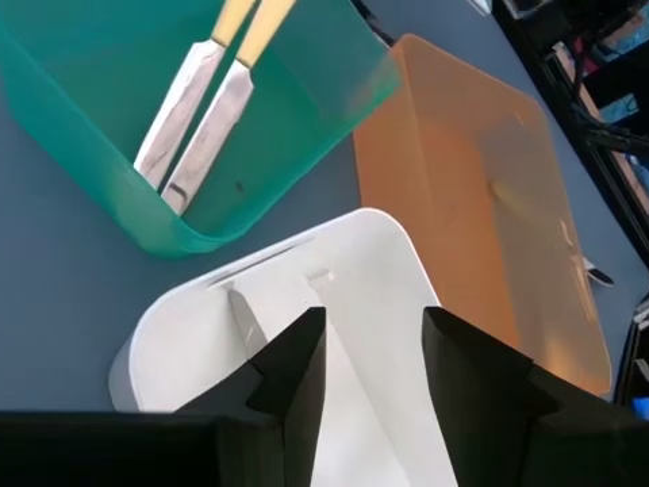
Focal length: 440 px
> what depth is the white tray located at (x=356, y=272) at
234 millimeters
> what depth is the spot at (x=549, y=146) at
388 millimeters
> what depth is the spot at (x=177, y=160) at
223 millimeters
